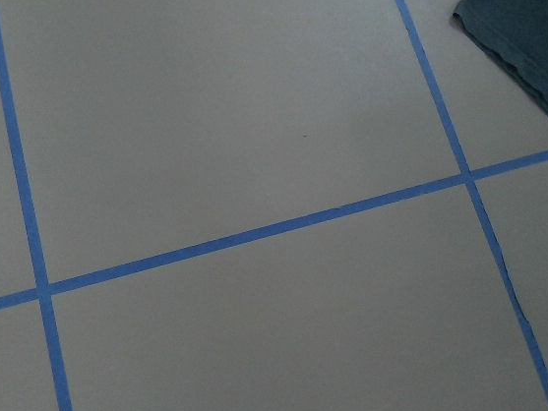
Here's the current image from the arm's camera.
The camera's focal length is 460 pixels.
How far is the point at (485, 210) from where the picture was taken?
Looking through the camera, the point at (485, 210) is about 44.2cm away.

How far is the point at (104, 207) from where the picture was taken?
Looking through the camera, the point at (104, 207) is about 40.7cm away.

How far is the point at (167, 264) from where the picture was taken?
Looking through the camera, the point at (167, 264) is about 40.1cm away.

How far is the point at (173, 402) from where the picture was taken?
Looking through the camera, the point at (173, 402) is about 37.5cm away.

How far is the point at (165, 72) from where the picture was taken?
Looking through the camera, the point at (165, 72) is about 44.4cm away.

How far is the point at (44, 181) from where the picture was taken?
Looking through the camera, the point at (44, 181) is about 40.8cm away.

